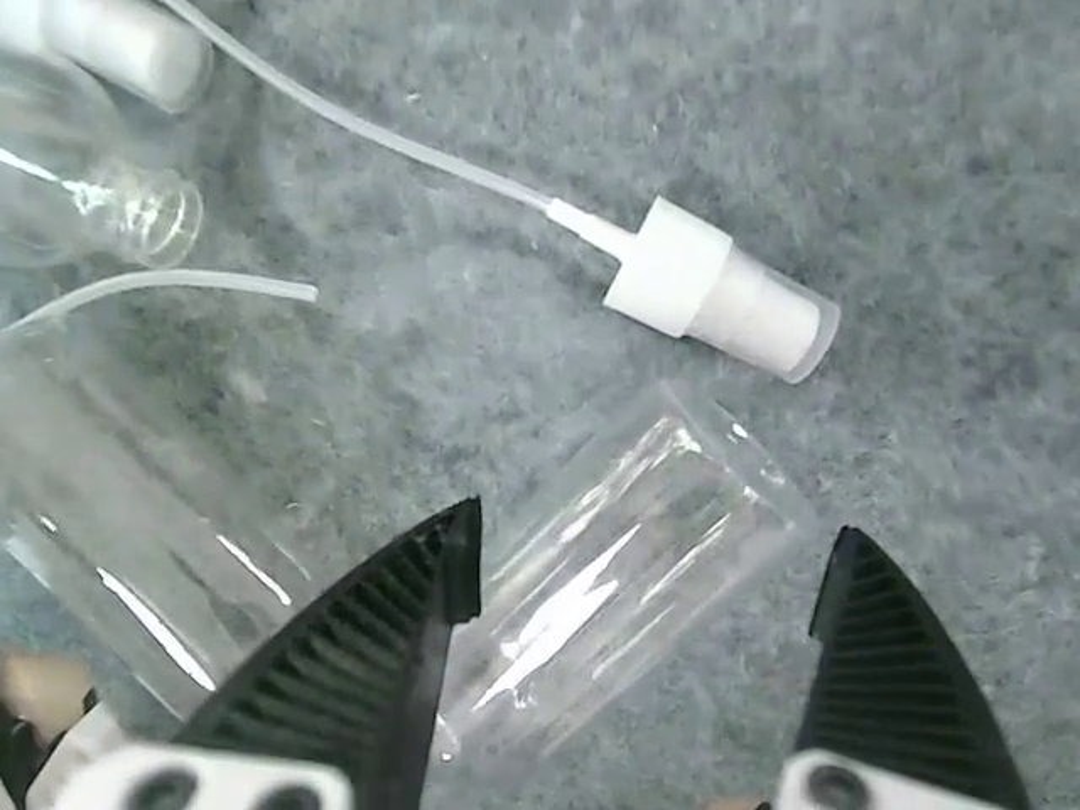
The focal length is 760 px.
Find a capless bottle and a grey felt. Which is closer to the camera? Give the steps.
Capless bottle: pixel (640, 564), depth ≈ 17.6 cm
Grey felt: pixel (945, 152), depth ≈ 14.6 cm
Comparison: 14.6 < 17.6
Closer to the camera: grey felt
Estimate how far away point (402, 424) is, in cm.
17.5
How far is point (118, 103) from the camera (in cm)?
16.4
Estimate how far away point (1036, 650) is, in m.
0.167
